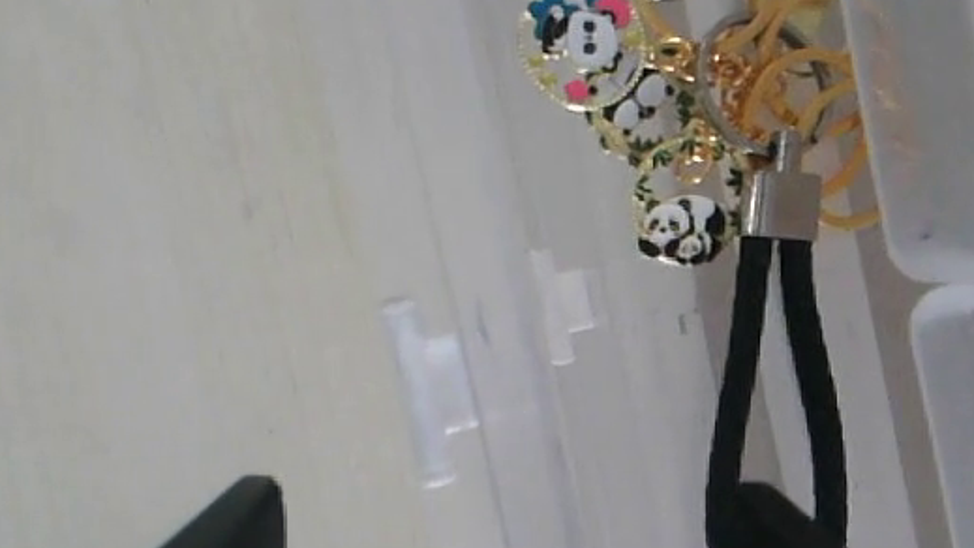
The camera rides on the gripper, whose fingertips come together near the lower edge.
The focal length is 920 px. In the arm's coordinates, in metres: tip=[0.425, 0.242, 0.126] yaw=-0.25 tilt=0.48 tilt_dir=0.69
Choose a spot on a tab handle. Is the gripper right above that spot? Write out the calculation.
Tab handle: pixel (423, 393)
Spot straight below the gripper: (370, 427)
Offset right in the image: about 0.013 m
Offset up in the image: about 0.009 m
Image right, in the arm's axes = (cos(yaw), sin(yaw)) = (cos(-0.25), sin(-0.25)) = (0.969, -0.247)
Image up, in the arm's axes = (-sin(yaw), cos(yaw)) = (0.247, 0.969)
Move = offset right * image right + offset up * image up = 0.013 * (0.969, -0.247) + 0.009 * (0.247, 0.969) = (0.015, 0.006) m
New position = tip + move = (0.425, 0.242) + (0.015, 0.006) = (0.440, 0.248) m
Distance to move = sqrt(0.015^2 + 0.006^2) = 0.016 m
Lined up (within 0.02 m)? 0.016 < 0.02, so yes
